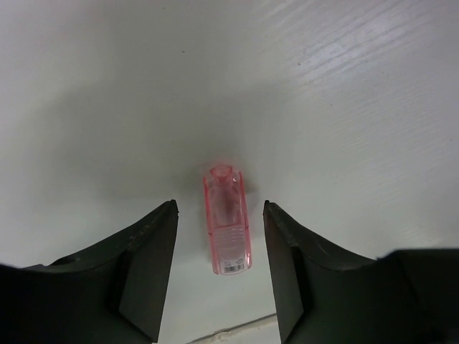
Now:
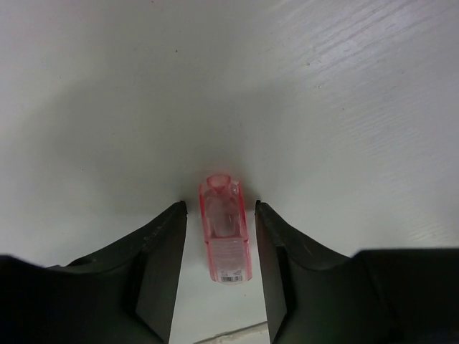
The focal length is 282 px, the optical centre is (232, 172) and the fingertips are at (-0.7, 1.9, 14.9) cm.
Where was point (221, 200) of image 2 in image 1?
[225, 189]
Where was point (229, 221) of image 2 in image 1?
[231, 210]
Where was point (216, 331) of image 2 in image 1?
[215, 328]
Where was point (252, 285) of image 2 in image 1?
[253, 277]
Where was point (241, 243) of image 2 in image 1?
[242, 230]
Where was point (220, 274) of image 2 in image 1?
[223, 265]
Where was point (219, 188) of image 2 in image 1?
[222, 178]
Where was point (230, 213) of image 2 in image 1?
[232, 201]
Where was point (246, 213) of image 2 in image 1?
[246, 200]
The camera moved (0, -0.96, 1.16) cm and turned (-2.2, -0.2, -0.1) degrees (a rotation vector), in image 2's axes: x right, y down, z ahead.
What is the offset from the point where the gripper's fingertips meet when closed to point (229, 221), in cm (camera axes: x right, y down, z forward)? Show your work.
Same point in image 1: (231, 210)
Lens distortion: small
Without the rotation = (231, 210) rotated by (2.2, 0.2, 0.1) degrees = (232, 199)
Disparity in y = 199 - 221 = -22 px
Pixels from centre = 199 - 172 = 27 px
Depth = (focal length × move down - pixels from centre × move ahead) / disparity = (282 × (-0.96) - 27 × 1.16) / (-22) = (-270.72 - 31.32) / (-22) = -302.04 / (-22) = 13.7 cm
Right of the camera = (x - centre x) × depth / focal length = (229 - 232) × 13.7 / 282 = -0.1 cm
Down from the camera = (y - centre y) × depth / focal length = (221 - 172) × 13.7 / 282 = 2.4 cm
From the fingertips = (right, down, depth) - fingertips = (-0.1, 2.4, 13.7) - (-0.7, 1.9, 14.9) = (0.6, 0.5, -1.2) cm
Between the fingers? yes
